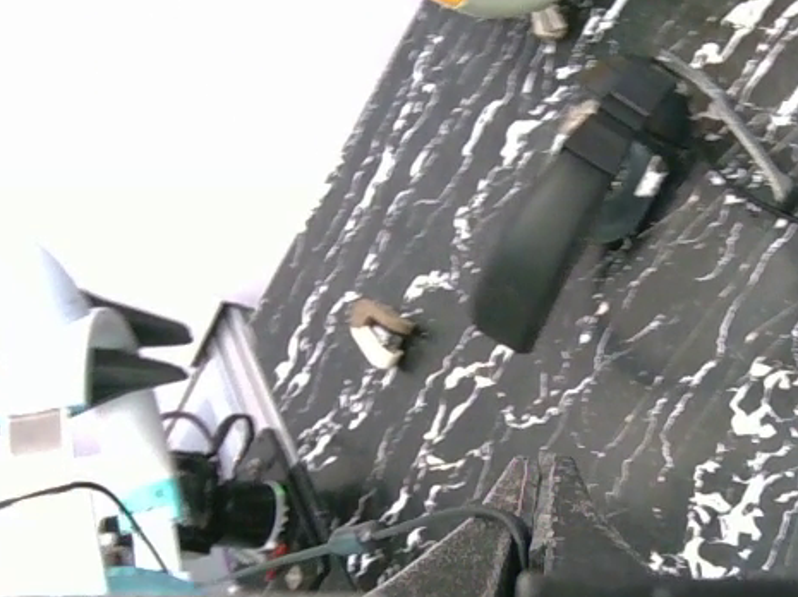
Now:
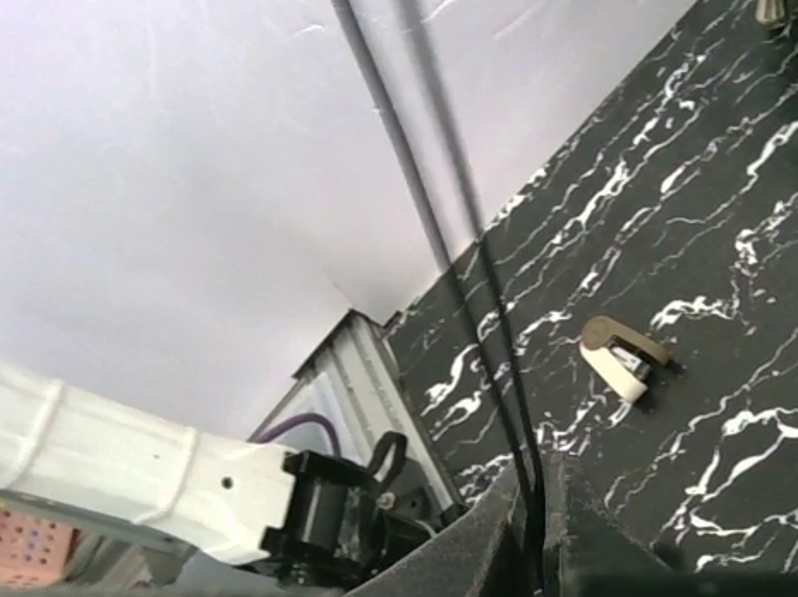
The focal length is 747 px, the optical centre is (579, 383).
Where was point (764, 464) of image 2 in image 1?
[468, 409]
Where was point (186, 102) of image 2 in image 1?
[9, 171]
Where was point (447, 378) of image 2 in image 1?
[286, 357]
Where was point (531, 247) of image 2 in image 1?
[333, 234]
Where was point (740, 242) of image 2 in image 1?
[457, 219]
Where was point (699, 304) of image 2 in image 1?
[433, 278]
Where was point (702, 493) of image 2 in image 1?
[434, 437]
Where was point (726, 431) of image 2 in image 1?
[447, 385]
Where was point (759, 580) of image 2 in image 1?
on the gripper
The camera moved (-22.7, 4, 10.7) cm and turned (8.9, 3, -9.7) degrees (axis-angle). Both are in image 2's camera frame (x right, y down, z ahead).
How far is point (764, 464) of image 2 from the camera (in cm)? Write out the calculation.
In image 1: (468, 409)
Lens distortion: small
With the camera's turn undone = (468, 409) rotated by (-8.9, -3, 9.7) degrees = (413, 504)
Shift in x = 413 − 764 = -351 px
Pixels from centre = 413 − 579 = -166 px
Depth = (focal length × move right − pixels from centre × move ahead) ÷ shift = (747 × (-22.7) − (-166) × 10.7) ÷ (-351) = (-16956.9 − (-1776.2)) ÷ (-351) = -15180.7 ÷ (-351) = 43.2 cm
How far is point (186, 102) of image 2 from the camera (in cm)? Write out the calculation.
In image 1: (9, 171)
Lens distortion: too large to triangulate
Depth ≈ 58.6 cm
